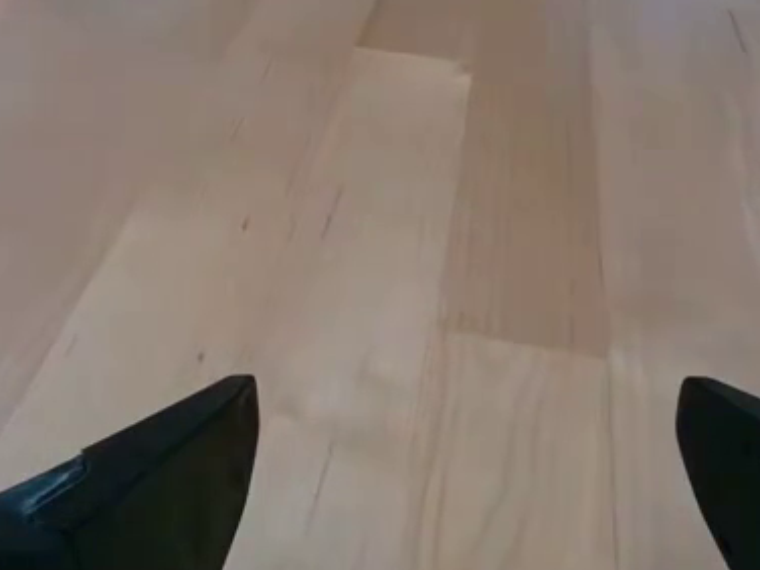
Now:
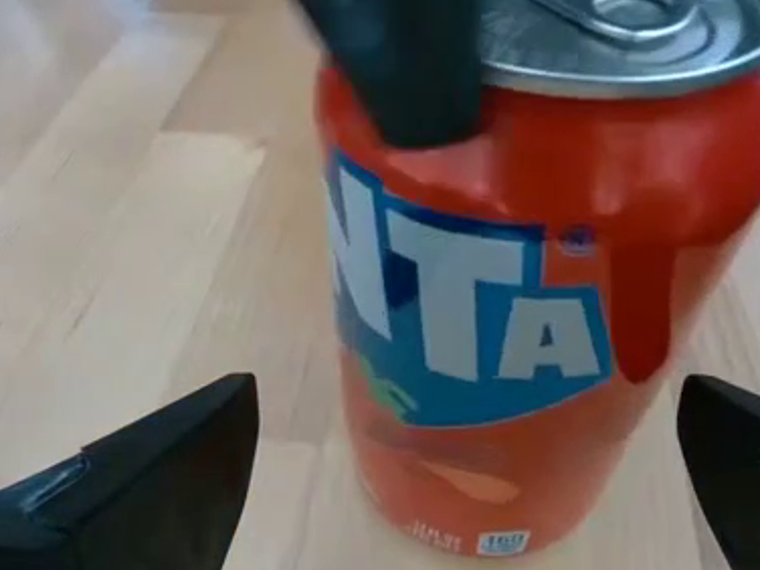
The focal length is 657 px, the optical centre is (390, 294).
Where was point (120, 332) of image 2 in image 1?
[374, 238]
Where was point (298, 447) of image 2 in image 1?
[584, 360]
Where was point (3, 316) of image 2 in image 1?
[248, 213]
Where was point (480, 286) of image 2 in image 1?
moved
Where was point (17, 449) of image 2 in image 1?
[301, 344]
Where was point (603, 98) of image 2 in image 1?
moved
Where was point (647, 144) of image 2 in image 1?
moved
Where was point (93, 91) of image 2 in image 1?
[276, 1]
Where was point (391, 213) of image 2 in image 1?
moved
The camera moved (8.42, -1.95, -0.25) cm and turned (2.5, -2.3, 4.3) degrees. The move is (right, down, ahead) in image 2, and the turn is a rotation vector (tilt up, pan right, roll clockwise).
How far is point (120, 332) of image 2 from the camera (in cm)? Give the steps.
Match in image 1: (374, 238)
Lens distortion: small
With the camera's turn undone = (374, 238) rotated by (-2.5, 2.3, -4.3) degrees = (397, 267)
Shift in x = 397 - 120 = 277 px
Pixels from centre = 397 - 390 = 7 px
Depth = (focal length * move right - pixels from centre * move ahead) / shift = (657 * 8.42 - 7 * (-0.25)) / 277 = (5531.94 - (-1.75)) / 277 = 5533.69 / 277 = 20.0 cm
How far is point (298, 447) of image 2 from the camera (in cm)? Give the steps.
Match in image 1: (584, 360)
Lens distortion: small
With the camera's turn undone = (584, 360) rotated by (-2.5, 2.3, -4.3) degrees = (620, 374)
Shift in x = 620 - 298 = 322 px
Pixels from centre = 620 - 390 = 230 px
Depth = (focal length * move right - pixels from centre * move ahead) / shift = (657 * 8.42 - 230 * (-0.25)) / 322 = (5531.94 - (-57.5)) / 322 = 5589.44 / 322 = 17.4 cm
